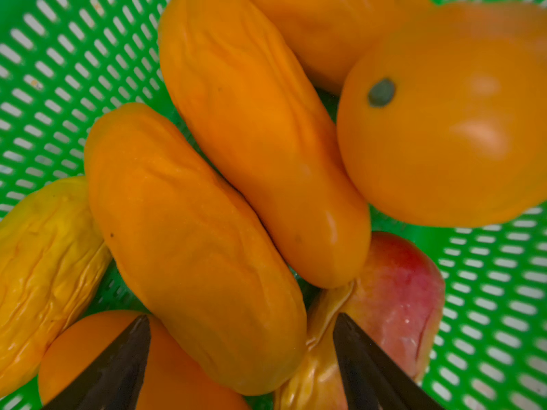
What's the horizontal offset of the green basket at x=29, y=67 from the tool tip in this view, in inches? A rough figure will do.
Left by 4 inches.
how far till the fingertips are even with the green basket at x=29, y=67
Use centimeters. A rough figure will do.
5 centimeters.
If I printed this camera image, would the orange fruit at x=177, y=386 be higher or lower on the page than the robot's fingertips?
In the camera image, the orange fruit at x=177, y=386 appears lower than the robot's fingertips.
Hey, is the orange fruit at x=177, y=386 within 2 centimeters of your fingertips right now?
No.
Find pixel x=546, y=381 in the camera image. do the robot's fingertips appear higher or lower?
The robot's fingertips are higher in the camera image.
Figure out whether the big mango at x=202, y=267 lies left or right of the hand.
Left.
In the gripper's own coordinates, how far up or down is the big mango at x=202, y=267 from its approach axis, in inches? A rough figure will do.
Up by 1 inch.
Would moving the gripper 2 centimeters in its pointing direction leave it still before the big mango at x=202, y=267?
No.
